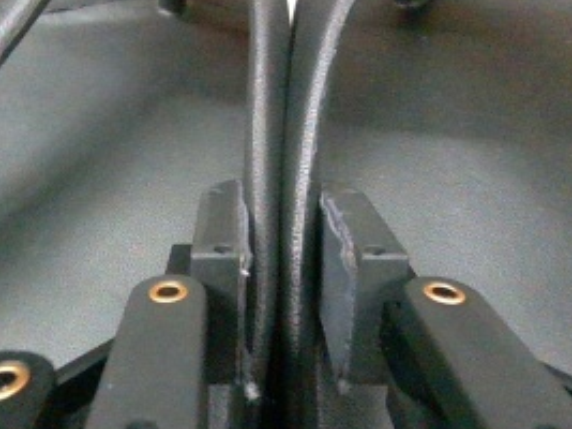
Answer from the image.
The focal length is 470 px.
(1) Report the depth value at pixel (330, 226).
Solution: 8.7 centimetres.
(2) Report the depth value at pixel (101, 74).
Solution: 17.3 centimetres.
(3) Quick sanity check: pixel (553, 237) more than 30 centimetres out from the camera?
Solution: No.
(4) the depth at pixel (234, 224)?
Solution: 8.3 centimetres.
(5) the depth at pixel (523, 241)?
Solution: 14.0 centimetres.
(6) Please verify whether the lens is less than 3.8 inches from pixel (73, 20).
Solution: No.
